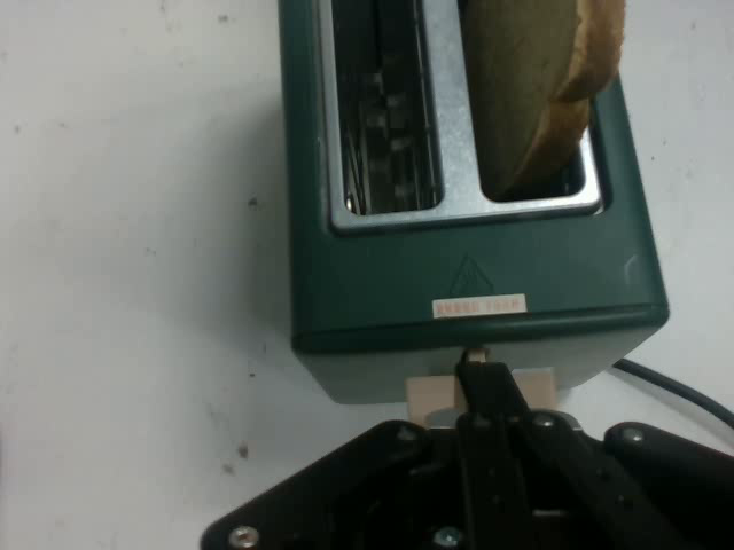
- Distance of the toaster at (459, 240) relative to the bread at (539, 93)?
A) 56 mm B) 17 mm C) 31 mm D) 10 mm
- A
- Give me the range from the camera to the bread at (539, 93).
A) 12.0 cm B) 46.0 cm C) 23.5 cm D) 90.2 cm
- C
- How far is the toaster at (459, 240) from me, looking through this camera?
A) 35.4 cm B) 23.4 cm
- B
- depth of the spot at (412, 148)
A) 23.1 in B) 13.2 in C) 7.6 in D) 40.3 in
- B
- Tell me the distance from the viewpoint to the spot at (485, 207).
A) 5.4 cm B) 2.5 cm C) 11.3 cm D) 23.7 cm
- D
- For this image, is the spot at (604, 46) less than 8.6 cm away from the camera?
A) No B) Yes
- A
